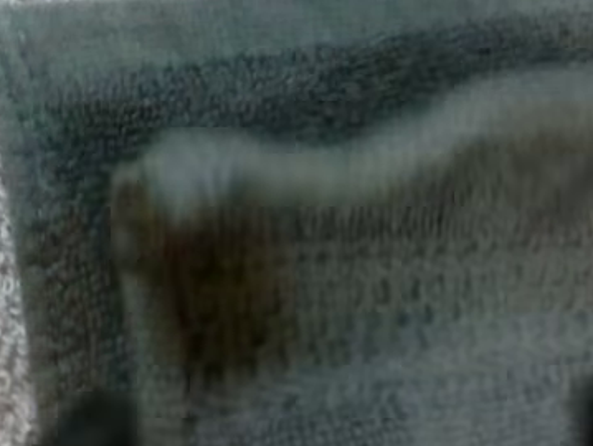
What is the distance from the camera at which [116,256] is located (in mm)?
119

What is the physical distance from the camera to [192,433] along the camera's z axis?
0.122 metres

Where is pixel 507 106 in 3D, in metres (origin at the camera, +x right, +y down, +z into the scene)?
(0.031, -0.017, 0.147)

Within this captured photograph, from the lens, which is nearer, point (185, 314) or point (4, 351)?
point (185, 314)

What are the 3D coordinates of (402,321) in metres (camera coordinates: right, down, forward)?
(0.014, 0.013, 0.135)

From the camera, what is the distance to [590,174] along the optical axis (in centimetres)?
15.2

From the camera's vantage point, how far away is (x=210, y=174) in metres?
0.124

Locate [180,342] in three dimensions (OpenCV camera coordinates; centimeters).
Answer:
(-1.4, 1.5, 12.3)

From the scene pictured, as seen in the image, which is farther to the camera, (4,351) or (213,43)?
(4,351)

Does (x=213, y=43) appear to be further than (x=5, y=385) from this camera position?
No

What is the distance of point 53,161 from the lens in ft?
0.382

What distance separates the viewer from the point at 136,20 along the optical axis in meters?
0.135

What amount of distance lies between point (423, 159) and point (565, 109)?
0.088 feet

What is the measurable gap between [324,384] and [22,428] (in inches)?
2.18

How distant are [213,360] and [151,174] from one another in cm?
2.4

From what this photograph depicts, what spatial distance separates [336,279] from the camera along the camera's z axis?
13.1 cm

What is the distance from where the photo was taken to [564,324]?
149 millimetres

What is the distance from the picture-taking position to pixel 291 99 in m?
0.132

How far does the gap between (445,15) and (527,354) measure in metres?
0.051

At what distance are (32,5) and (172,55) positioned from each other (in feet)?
0.149
